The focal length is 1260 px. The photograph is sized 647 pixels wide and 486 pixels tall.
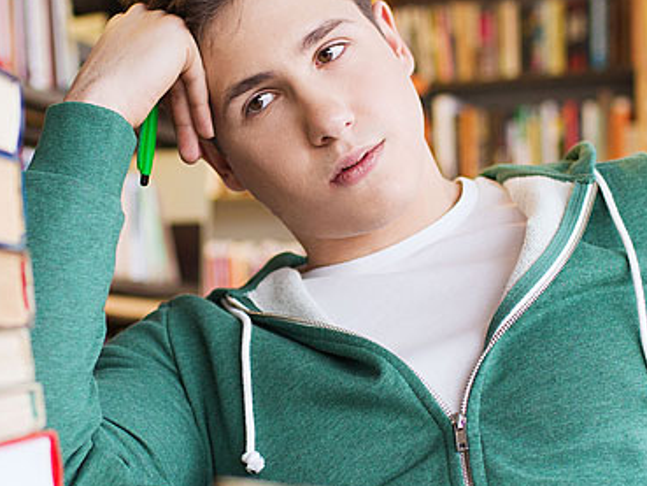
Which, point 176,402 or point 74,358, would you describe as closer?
point 74,358

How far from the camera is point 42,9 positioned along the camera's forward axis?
2955 millimetres

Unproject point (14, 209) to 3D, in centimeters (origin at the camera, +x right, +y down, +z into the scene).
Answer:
(-14, -1, 55)

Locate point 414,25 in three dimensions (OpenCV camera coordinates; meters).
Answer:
(0.31, -0.75, 4.36)

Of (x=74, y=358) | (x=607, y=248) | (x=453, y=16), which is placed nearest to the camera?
(x=74, y=358)

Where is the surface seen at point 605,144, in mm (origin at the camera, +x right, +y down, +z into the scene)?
(906, -316, 4094)

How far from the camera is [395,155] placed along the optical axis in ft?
4.19

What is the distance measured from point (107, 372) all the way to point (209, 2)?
0.39 meters

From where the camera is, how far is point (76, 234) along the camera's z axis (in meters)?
0.98

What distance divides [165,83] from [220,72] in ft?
0.37

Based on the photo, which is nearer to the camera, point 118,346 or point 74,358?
point 74,358

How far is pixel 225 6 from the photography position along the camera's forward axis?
4.20 ft

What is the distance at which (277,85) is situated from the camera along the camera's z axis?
1263 mm

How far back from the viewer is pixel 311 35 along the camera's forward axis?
127 cm

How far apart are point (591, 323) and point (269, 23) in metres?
0.44

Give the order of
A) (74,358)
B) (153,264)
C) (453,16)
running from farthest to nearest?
(453,16), (153,264), (74,358)

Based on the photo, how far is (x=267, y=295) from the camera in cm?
129

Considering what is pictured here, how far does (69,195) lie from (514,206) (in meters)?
0.51

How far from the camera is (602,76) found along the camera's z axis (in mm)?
4250

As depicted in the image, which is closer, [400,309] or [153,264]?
[400,309]

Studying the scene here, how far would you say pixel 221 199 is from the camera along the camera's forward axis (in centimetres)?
460

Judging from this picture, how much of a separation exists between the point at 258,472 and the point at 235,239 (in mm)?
3546

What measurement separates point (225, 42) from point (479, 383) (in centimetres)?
45
